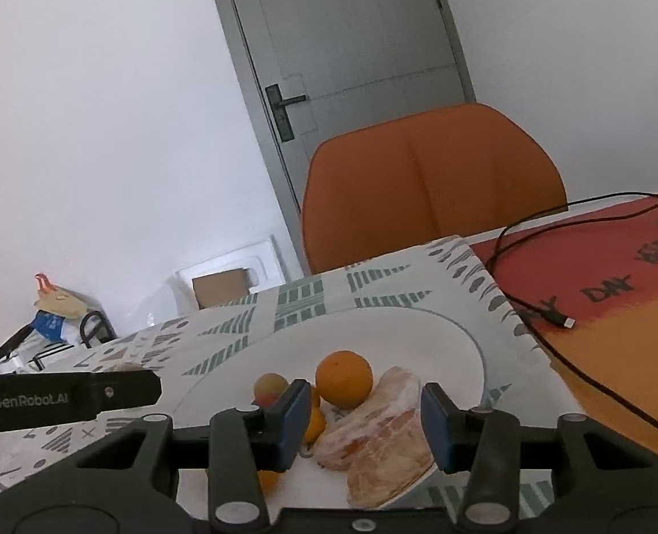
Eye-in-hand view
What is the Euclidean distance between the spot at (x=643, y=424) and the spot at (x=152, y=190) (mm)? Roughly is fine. Around 1856 mm
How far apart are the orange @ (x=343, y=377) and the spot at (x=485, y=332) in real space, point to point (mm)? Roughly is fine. Around 112 mm
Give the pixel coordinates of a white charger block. Can't see any white charger block
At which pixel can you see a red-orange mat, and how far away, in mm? (x=655, y=345), 229 mm
